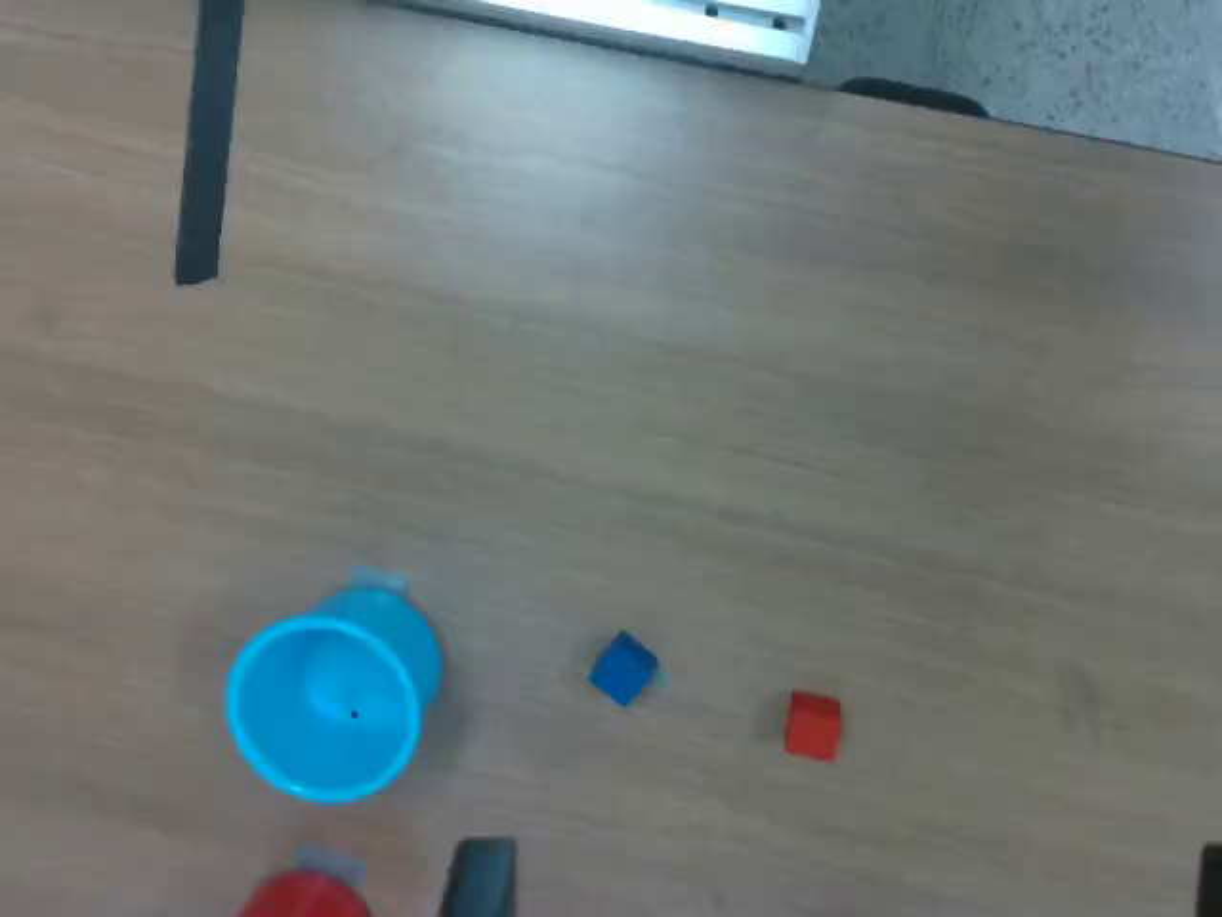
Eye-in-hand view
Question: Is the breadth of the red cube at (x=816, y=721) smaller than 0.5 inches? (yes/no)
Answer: No

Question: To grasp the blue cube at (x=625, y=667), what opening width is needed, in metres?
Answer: Roughly 0.029 metres

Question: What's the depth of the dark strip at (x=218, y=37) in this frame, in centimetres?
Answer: Roughly 59.2 centimetres

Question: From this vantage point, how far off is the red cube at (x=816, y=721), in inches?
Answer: Roughly 23.8 inches

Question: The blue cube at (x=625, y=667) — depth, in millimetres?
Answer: Roughly 612 millimetres

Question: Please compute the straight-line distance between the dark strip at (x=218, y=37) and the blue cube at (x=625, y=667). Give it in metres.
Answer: Roughly 0.382 metres

